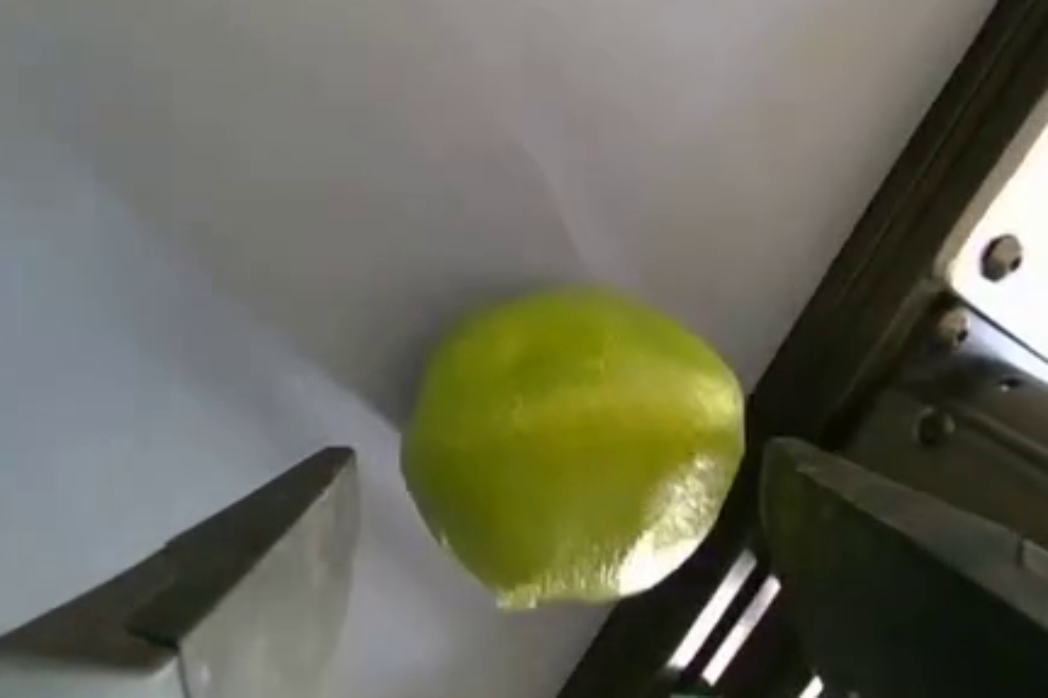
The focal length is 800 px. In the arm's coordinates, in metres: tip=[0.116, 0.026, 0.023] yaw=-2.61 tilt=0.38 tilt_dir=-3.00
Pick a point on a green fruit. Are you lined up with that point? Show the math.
Green fruit: at (572, 436)
Where the gripper would land: (550, 478)
Offset right in the picture ≈ 0.004 m
Offset up in the picture ≈ 0.005 m
Picture right, in the arm's axes = (cos(yaw), sin(yaw)) = (cos(-2.61), sin(-2.61)) = (-0.862, -0.507)
Picture up, in the arm's axes = (-sin(yaw), cos(yaw)) = (0.507, -0.862)
Move = offset right * picture right + offset up * picture up = 0.004 * (-0.862, -0.507) + 0.005 * (0.507, -0.862) = (-0.001, -0.006) m
Target = tip + move = (0.116, 0.026) + (-0.001, -0.006) = (0.115, 0.020) m
Distance to move = sqrt((-0.001)^2 + (-0.006)^2) = 0.006 m
Lined up (within 0.02 m)? 0.006 < 0.02, so yes
